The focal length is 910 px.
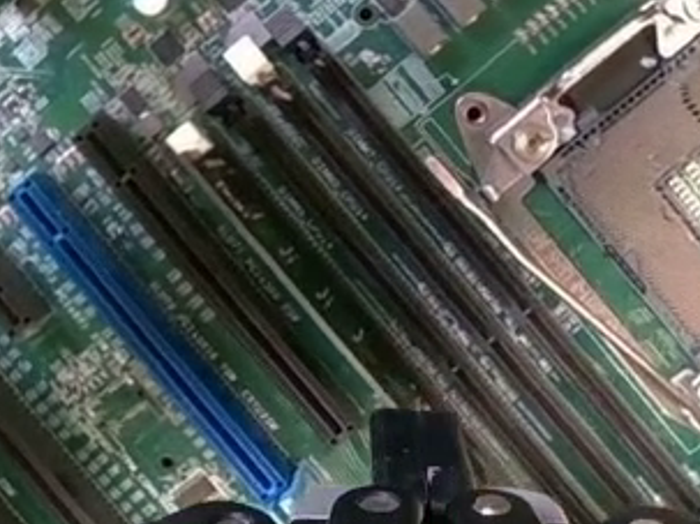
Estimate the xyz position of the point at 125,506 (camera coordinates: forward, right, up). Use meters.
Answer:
(0.221, -0.053, -0.058)

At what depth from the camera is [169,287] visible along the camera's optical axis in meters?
0.211

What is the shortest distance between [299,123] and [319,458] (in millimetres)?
78

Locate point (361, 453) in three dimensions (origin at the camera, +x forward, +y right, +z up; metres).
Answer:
(0.213, 0.003, -0.044)

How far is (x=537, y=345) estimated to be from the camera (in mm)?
204

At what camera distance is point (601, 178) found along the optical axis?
19.7cm

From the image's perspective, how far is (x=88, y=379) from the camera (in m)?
0.216

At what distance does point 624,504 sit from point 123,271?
0.124 metres

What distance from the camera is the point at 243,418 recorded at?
0.690 ft

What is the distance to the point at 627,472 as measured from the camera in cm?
20.9

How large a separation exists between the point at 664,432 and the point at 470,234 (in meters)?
0.063

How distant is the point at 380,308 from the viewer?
0.679 ft

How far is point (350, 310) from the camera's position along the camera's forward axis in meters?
0.206

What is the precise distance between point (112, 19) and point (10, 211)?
2.00 inches

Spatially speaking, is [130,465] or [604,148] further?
[130,465]

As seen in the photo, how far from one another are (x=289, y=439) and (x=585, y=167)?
92 millimetres

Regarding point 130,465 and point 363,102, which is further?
point 130,465

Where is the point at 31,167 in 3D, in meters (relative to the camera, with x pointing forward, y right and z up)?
(0.209, -0.074, 0.022)

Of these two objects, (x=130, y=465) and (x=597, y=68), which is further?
(x=130, y=465)

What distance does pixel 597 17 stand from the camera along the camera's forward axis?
194mm

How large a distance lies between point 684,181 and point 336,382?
0.090m
